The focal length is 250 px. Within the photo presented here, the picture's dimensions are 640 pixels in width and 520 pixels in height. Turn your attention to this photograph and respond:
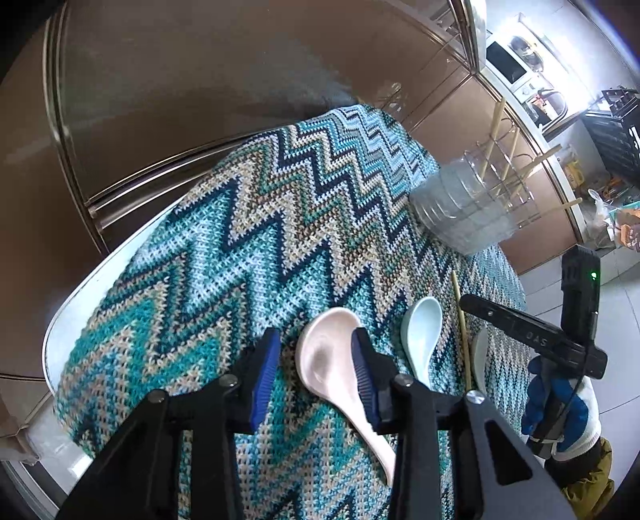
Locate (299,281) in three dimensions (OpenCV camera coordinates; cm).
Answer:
(-1.1, 0.8, 15.7)

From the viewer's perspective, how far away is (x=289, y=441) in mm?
112

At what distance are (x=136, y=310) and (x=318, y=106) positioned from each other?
0.320m

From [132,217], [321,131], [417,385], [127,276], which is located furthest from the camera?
[321,131]

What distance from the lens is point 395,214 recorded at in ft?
0.818

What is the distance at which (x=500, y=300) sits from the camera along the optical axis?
13.33 inches

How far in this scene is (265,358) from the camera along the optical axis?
0.092 m

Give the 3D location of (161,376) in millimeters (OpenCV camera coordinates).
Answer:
(-76, 53, 95)

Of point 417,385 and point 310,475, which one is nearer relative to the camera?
point 417,385

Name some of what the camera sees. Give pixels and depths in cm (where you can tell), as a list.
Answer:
- pale blue spoon (421,336): 17.9 cm
- microwave (506,66)
- loose chopstick (462,332): 23.1 cm
- pink spoon (328,360): 13.2 cm
- white spoon (480,355): 22.2 cm
- small white table (80,296)

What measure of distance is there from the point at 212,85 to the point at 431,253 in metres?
0.273

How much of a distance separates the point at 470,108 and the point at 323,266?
3.522 ft

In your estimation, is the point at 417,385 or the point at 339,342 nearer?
the point at 417,385

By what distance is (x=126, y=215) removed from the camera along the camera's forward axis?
17.6 centimetres

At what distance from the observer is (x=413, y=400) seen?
6.5 centimetres

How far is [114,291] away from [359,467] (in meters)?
0.181

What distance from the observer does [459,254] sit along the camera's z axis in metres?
0.303

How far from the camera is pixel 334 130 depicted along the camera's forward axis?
10.01 inches
